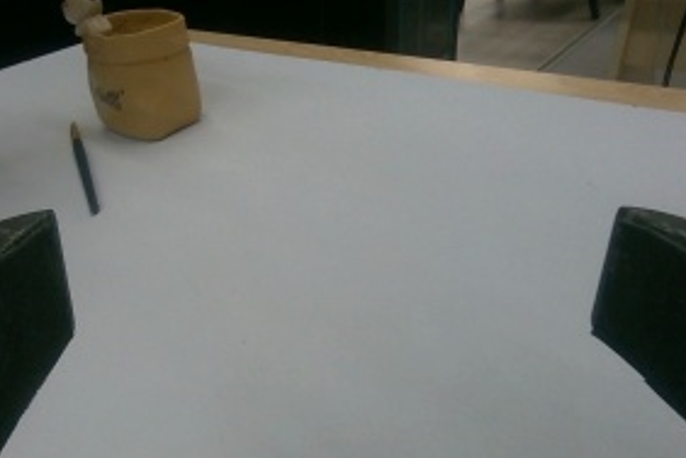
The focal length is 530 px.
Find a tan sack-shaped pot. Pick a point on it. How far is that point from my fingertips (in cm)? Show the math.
Where the fingertips would meet: pixel (335, 272), depth ≈ 11.2 cm
Tan sack-shaped pot: pixel (142, 74), depth ≈ 36.1 cm
Ahead = object depth - fingertip depth = 36.1 - 11.2 = 24.9 cm
Right of the fingertips ≈ -11.2 cm
Down from the fingertips ≈ -12.0 cm
Straight-line distance = √(ahead² + right² + down²) = √(24.9² + (-11.2)² + (-12.0)²) = 29.8 cm
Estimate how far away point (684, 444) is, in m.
0.160
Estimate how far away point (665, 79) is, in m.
1.293
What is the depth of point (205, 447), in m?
0.179
